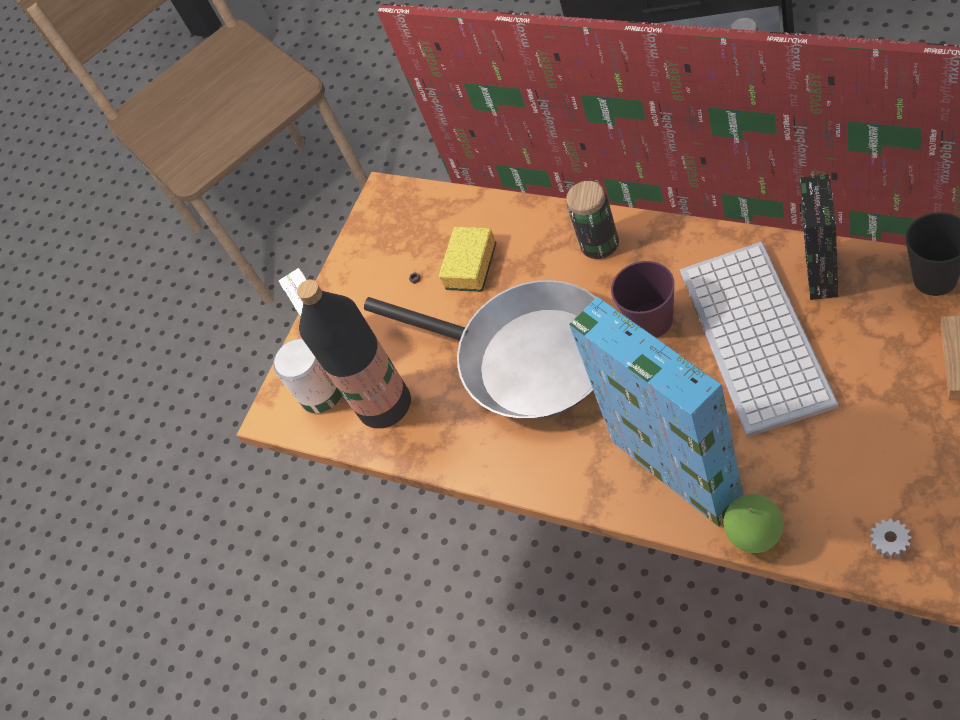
1. If I'm looking through this camera, how far away is the point at [759, 381]? Measure in m.
About 1.68 m.
2. What's the distance from my viewpoint to the box at [819, 236]? Measure in m.
About 1.62 m.
3. Estimate how far from the lens the jar at [592, 219] is. Measure in m.
About 1.79 m.
4. Calculate the distance from the point at [1, 199] to the jar at [592, 219]. Measure in m.
About 2.47 m.
5. Is the point at [433, 463] less than 3.6 m away from where the picture was taken? True or false?
True.
6. Which is further into the scene, the cup at [646, 295] or the gear at [894, 532]?
The cup.
7. For this image, determine the depth of the point at [490, 169]. Measure in m.
About 2.34 m.
